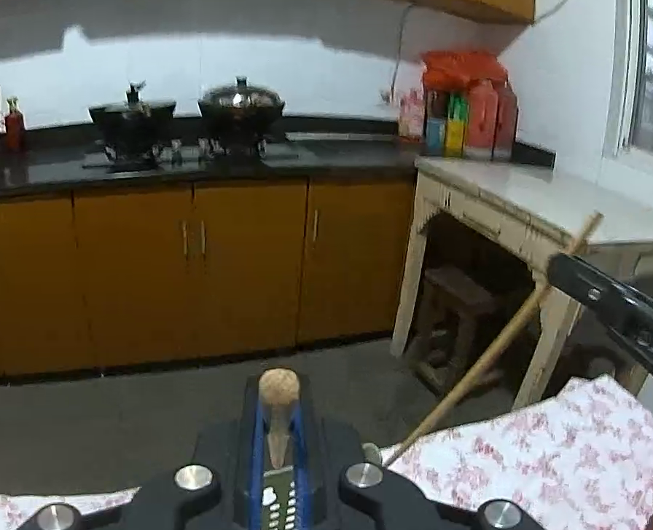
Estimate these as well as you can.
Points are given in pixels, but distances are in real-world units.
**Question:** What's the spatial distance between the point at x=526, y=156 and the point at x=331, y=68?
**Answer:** 1.01 m

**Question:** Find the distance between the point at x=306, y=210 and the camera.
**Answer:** 1.50 m

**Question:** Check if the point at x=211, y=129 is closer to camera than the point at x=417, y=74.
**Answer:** yep

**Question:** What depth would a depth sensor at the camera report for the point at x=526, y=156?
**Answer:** 1.97 m

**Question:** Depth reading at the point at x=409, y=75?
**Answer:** 2.04 m

